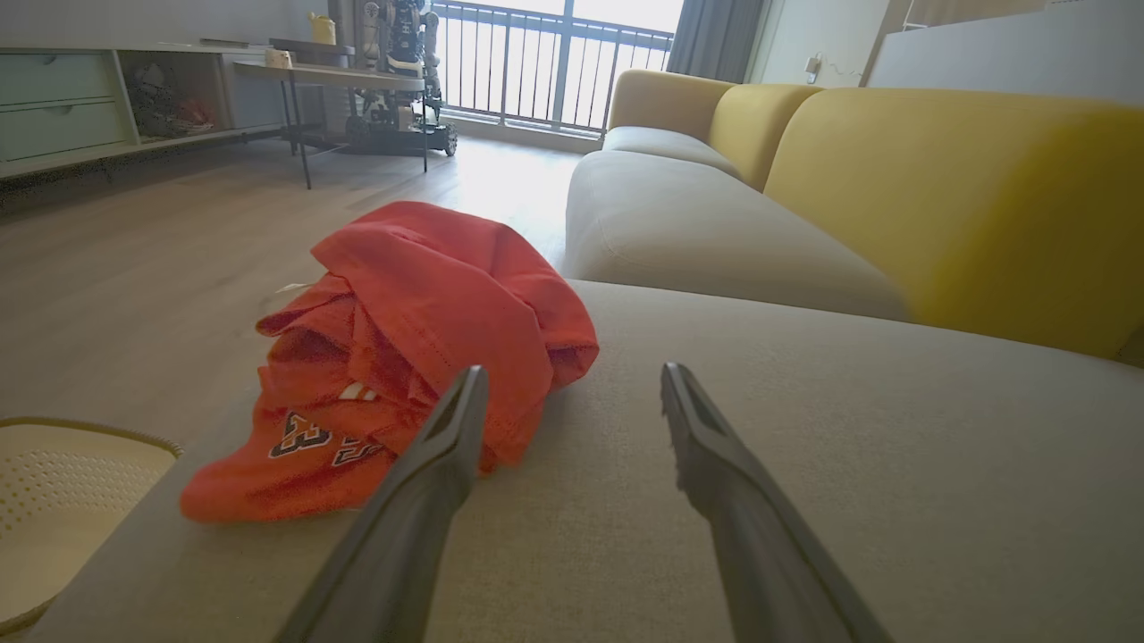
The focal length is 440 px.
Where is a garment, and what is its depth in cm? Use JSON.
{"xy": [439, 297], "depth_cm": 21.4}
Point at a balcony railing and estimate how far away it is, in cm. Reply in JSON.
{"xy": [530, 68], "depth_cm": 359.5}
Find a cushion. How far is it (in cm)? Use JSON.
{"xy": [673, 229], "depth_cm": 79.7}
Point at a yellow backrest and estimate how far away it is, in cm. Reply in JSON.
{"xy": [975, 186], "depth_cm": 69.1}
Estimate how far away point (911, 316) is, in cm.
77.9
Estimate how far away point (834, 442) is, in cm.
29.5
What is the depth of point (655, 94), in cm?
266.2
